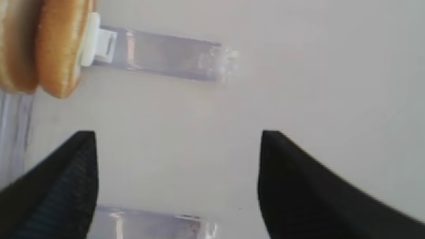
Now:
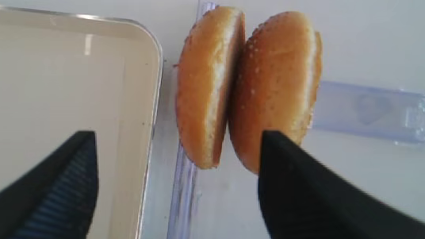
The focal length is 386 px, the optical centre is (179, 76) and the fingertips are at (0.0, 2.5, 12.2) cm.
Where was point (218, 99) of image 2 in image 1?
[3, 29]
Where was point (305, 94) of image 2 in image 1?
[74, 27]
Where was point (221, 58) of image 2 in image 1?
out of view
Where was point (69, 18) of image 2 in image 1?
out of view
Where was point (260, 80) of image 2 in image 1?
[44, 17]
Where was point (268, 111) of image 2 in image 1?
[47, 40]
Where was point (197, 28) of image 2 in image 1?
out of view
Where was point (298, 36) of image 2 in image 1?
out of view
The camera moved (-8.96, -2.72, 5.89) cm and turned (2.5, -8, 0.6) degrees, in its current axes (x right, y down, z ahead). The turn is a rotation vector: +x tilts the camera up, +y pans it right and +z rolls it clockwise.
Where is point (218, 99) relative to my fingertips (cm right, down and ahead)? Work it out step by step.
In image 1: (3, 29)
Lens distortion: small
Corrected for the turn = (3, 29) rotated by (-2.5, 8, -0.6) degrees = (65, 49)
Shift in x = 65 − 218 = -153 px
Pixels from centre = 65 − 179 = -114 px
Depth = (focal length × move right − pixels from centre × move ahead) / shift = (386 × (-8.96) − (-114) × 5.89) / (-153) = (-3458.56 − (-671.46)) / (-153) = -2787.1 / (-153) = 18.2 cm
Right of the camera = (x − centre x) × depth / focal length = (218 − 179) × 18.2 / 386 = 1.8 cm
Down from the camera = (y − centre y) × depth / focal length = (99 − 76) × 18.2 / 386 = 1.1 cm
Offset = (right, down, depth) − fingertips = (1.8, 1.1, 18.2) − (0.0, 2.5, 12.2) = (1.8, -1.4, 6.0) cm
Is that point where the fingertips would close? no
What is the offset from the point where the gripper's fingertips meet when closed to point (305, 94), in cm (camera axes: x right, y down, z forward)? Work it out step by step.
In image 1: (74, 27)
Lens distortion: small
Corrected for the turn = (74, 27) rotated by (-2.5, 8, -0.6) degrees = (130, 46)
Shift in x = 130 − 305 = -175 px
Pixels from centre = 130 − 179 = -49 px
Depth = (focal length × move right − pixels from centre × move ahead) / shift = (386 × (-8.96) − (-49) × 5.89) / (-175) = (-3458.56 − (-288.61)) / (-175) = -3169.95 / (-175) = 18.1 cm
Right of the camera = (x − centre x) × depth / focal length = (305 − 179) × 18.1 / 386 = 5.9 cm
Down from the camera = (y − centre y) × depth / focal length = (94 − 76) × 18.1 / 386 = 0.8 cm
Offset = (right, down, depth) − fingertips = (5.9, 0.8, 18.1) − (0.0, 2.5, 12.2) = (5.9, -1.7, 5.9) cm
Is that point where the fingertips would close? no
